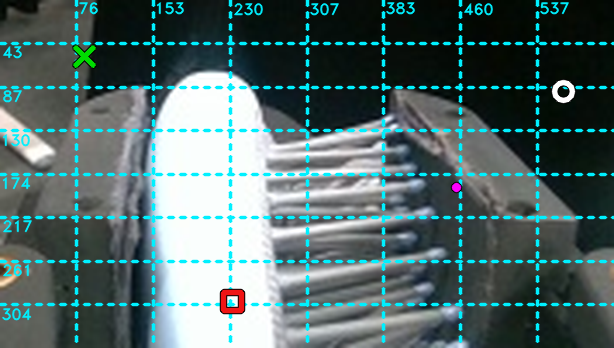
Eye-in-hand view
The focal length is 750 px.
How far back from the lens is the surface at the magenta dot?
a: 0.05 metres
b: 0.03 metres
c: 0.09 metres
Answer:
c: 0.09 metres
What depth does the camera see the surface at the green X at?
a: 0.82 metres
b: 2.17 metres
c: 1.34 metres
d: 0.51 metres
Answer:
b: 2.17 metres
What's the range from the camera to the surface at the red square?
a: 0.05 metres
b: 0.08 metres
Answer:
b: 0.08 metres
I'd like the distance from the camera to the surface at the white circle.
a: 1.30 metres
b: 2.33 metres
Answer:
a: 1.30 metres
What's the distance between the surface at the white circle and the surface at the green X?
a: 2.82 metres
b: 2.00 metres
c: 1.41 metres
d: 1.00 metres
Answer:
c: 1.41 metres
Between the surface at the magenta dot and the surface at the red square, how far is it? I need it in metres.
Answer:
0.03 metres
